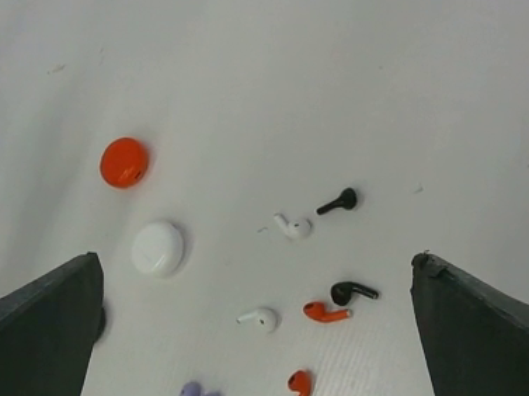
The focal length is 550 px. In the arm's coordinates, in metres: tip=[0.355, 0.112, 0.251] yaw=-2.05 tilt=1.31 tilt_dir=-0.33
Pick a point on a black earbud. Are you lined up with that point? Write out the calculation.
Black earbud: at (341, 291)
Spot straight below the gripper: (436, 352)
Offset right in the picture: about -0.057 m
Offset up in the picture: about 0.043 m
Picture right, in the arm's axes = (cos(yaw), sin(yaw)) = (cos(-2.05), sin(-2.05)) = (-0.461, -0.887)
Picture up, in the arm's axes = (-sin(yaw), cos(yaw)) = (0.887, -0.461)
Move = offset right * picture right + offset up * picture up = -0.057 * (-0.461, -0.887) + 0.043 * (0.887, -0.461) = (0.064, 0.031) m
New position = tip + move = (0.355, 0.112) + (0.064, 0.031) = (0.419, 0.143) m
Distance to move = sqrt(0.064^2 + 0.031^2) = 0.071 m
Lined up (within 0.02 m)? 0.071 >= 0.02, so no
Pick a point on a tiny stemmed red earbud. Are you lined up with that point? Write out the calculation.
Tiny stemmed red earbud: at (313, 309)
Spot straight below the gripper: (436, 352)
Offset right in the picture: about -0.078 m
Offset up in the picture: about 0.033 m
Picture right, in the arm's axes = (cos(yaw), sin(yaw)) = (cos(-2.05), sin(-2.05)) = (-0.461, -0.887)
Picture up, in the arm's axes = (-sin(yaw), cos(yaw)) = (0.887, -0.461)
Move = offset right * picture right + offset up * picture up = -0.078 * (-0.461, -0.887) + 0.033 * (0.887, -0.461) = (0.065, 0.054) m
New position = tip + move = (0.355, 0.112) + (0.065, 0.054) = (0.420, 0.166) m
Distance to move = sqrt(0.065^2 + 0.054^2) = 0.085 m
Lined up (within 0.02 m)? 0.085 >= 0.02, so no
